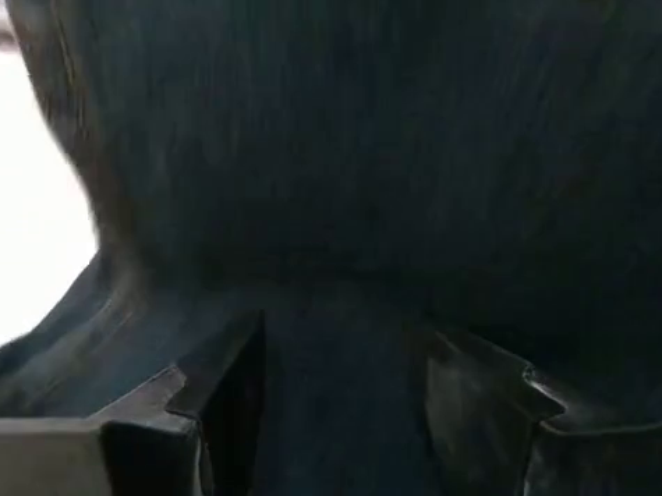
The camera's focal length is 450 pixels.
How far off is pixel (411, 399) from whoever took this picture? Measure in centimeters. about 9.8 centimeters
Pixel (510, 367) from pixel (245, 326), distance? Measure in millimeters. about 49 millimeters
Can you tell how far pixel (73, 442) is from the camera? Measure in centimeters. about 3.4 centimeters
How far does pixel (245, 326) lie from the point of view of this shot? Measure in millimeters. about 92 millimeters
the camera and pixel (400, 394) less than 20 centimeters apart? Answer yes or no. yes
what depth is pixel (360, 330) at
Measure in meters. about 0.107 meters
